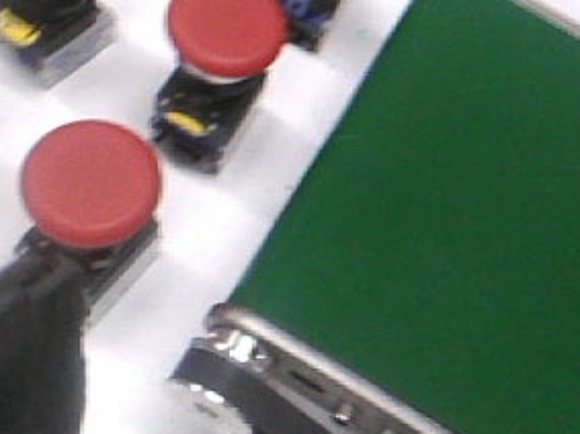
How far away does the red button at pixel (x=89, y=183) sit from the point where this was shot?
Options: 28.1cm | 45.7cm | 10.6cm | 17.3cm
28.1cm
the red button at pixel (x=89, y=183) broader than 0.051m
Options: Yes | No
No
